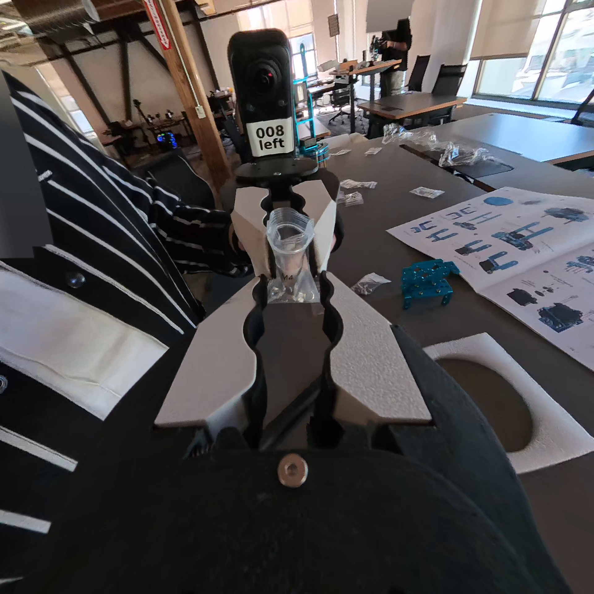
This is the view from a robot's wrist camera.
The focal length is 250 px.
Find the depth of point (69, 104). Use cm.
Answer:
316.8 centimeters
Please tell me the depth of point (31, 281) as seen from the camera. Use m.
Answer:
0.174 meters
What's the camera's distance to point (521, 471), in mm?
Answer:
192 millimeters
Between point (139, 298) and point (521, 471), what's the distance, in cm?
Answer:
35.7 centimeters
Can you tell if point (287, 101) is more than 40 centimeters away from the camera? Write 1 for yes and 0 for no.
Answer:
0
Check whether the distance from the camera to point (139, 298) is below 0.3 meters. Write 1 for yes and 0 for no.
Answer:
1
